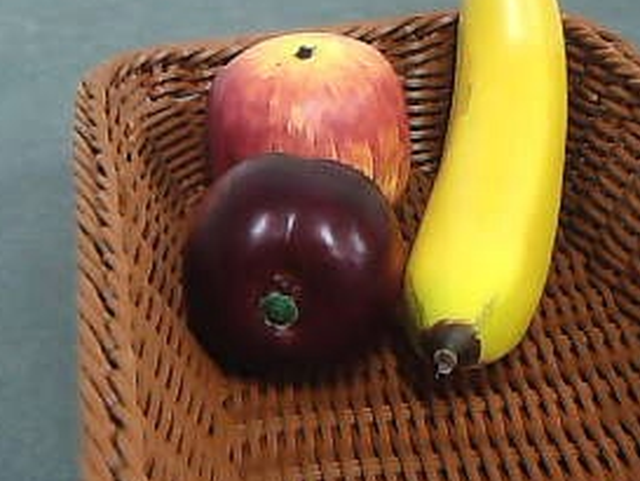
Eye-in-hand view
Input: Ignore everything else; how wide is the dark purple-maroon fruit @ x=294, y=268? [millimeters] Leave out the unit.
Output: 62
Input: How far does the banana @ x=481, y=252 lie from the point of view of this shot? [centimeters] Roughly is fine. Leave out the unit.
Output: 30
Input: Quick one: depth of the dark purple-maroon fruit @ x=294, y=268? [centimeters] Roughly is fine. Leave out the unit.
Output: 29
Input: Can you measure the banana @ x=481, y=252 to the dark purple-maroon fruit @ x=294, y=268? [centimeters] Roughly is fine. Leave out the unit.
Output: 5
